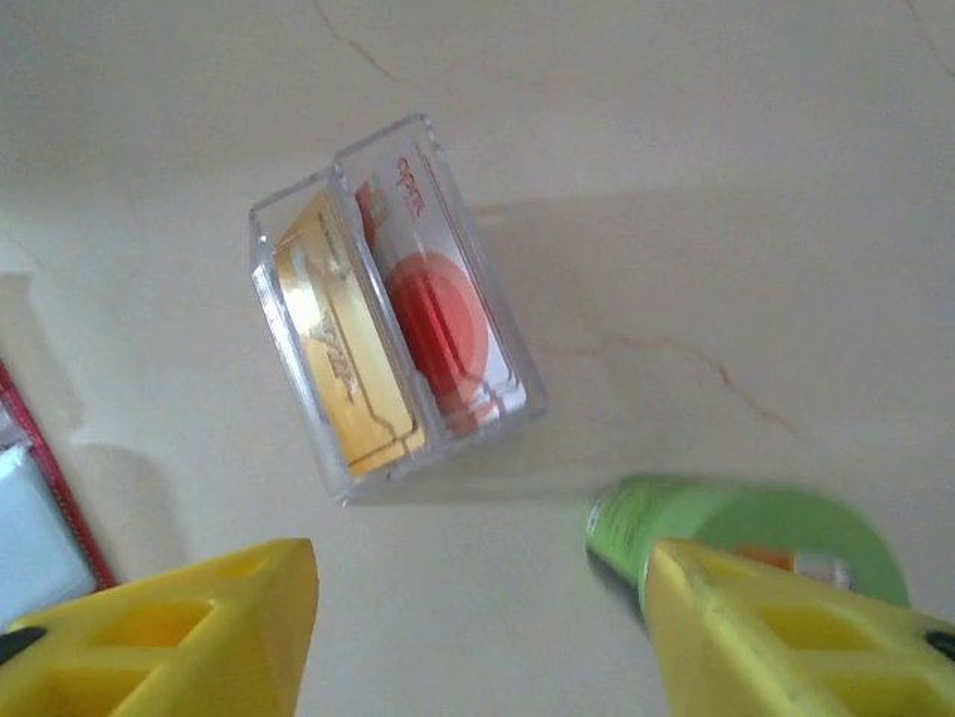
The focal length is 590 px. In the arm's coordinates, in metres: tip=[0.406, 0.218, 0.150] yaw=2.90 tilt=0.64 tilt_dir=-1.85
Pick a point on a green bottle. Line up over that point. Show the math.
Green bottle: pixel (746, 529)
Where the gripper would land: (471, 507)
Error right in the picture ~ 0.057 m
Error up in the picture ~ 0.003 m
Picture right, in the arm's axes = (cos(yaw), sin(yaw)) = (cos(2.90), sin(2.90)) = (-0.971, 0.239)
Picture up, in the arm's axes = (-sin(yaw), cos(yaw)) = (-0.239, -0.971)
Move = error right * picture right + error up * picture up = 0.057 * (-0.971, 0.239) + 0.003 * (-0.239, -0.971) = (-0.056, 0.011) m
Target = tip + move = (0.406, 0.218) + (-0.056, 0.011) = (0.350, 0.229) m
Distance to move = sqrt((-0.056)**2 + 0.011**2) = 0.057 m
Already lined up (within 0.02 m)? 0.057 >= 0.02, so no
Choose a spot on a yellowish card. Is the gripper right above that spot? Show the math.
Yellowish card: pixel (340, 351)
Where the gripper would land: (471, 507)
Error right in the picture ~ -0.045 m
Error up in the picture ~ 0.055 m
Picture right, in the arm's axes = (cos(yaw), sin(yaw)) = (cos(2.90), sin(2.90)) = (-0.971, 0.239)
Picture up, in the arm's axes = (-sin(yaw), cos(yaw)) = (-0.239, -0.971)
Move = error right * picture right + error up * picture up = -0.045 * (-0.971, 0.239) + 0.055 * (-0.239, -0.971) = (0.031, -0.064) m
Target = tip + move = (0.406, 0.218) + (0.031, -0.064) = (0.437, 0.154) m
Distance to move = sqrt(0.031**2 + (-0.064)**2) = 0.071 m
Lined up (within 0.02 m)? 0.071 >= 0.02, so no
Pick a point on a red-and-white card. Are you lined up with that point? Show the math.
Red-and-white card: pixel (433, 306)
Where the gripper would land: (471, 507)
Error right in the picture ~ -0.013 m
Error up in the picture ~ 0.065 m
Picture right, in the arm's axes = (cos(yaw), sin(yaw)) = (cos(2.90), sin(2.90)) = (-0.971, 0.239)
Picture up, in the arm's axes = (-sin(yaw), cos(yaw)) = (-0.239, -0.971)
Move = error right * picture right + error up * picture up = -0.013 * (-0.971, 0.239) + 0.065 * (-0.239, -0.971) = (-0.003, -0.066) m
Target = tip + move = (0.406, 0.218) + (-0.003, -0.066) = (0.403, 0.152) m
Distance to move = sqrt((-0.003)**2 + (-0.066)**2) = 0.066 m
Lined up (within 0.02 m)? 0.066 >= 0.02, so no
